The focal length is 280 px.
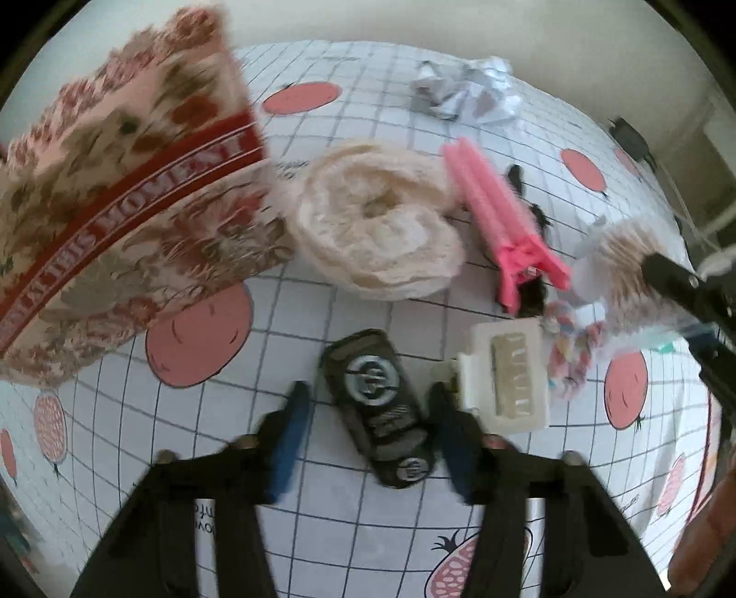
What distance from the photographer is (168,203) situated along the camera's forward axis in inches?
2.78

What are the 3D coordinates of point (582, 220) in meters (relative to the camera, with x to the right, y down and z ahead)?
(0.182, -0.082, 0.176)

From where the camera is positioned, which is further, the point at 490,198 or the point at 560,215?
the point at 560,215

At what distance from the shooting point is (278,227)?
115mm

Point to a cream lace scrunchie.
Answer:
(377, 229)

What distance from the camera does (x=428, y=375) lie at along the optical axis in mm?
134

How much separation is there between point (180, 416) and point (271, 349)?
6.5 centimetres

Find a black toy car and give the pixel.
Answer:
(377,405)

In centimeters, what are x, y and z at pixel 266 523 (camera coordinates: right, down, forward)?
(-5.0, 10.3, 10.8)

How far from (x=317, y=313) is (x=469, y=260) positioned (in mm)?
91

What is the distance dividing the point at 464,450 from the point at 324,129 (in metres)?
0.219

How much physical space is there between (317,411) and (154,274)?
0.316 ft

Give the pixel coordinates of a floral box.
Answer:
(115, 221)

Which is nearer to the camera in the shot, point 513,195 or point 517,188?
point 513,195

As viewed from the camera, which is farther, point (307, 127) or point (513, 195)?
point (307, 127)

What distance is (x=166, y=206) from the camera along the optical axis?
71 mm

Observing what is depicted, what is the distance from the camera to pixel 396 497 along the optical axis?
0.117 meters

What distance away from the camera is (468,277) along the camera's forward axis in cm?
15.1

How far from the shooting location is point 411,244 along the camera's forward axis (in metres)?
0.108

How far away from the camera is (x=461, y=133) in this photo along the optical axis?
190 mm
